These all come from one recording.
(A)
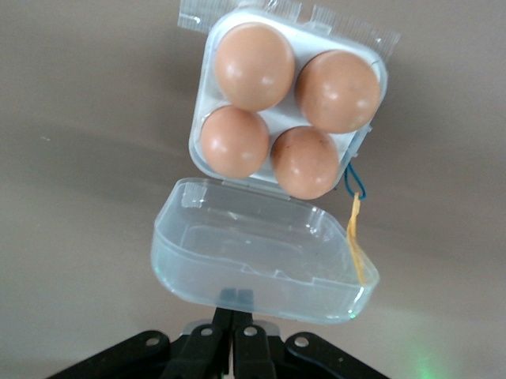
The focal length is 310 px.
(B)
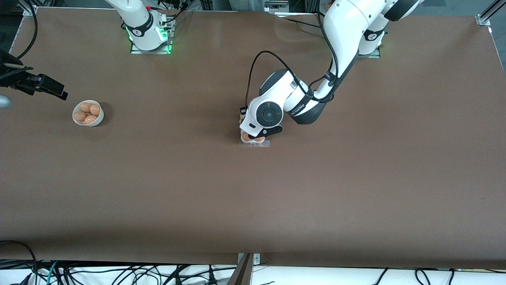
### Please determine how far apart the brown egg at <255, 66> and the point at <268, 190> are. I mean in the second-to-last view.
0.09 m

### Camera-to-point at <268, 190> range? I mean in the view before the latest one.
0.22 m

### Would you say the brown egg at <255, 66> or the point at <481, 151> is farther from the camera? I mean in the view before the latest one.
the point at <481, 151>

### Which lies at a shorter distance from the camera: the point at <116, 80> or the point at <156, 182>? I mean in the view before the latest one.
the point at <116, 80>

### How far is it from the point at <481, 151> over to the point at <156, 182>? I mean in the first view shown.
0.26 m

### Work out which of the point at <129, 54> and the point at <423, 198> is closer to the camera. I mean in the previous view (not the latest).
the point at <129, 54>

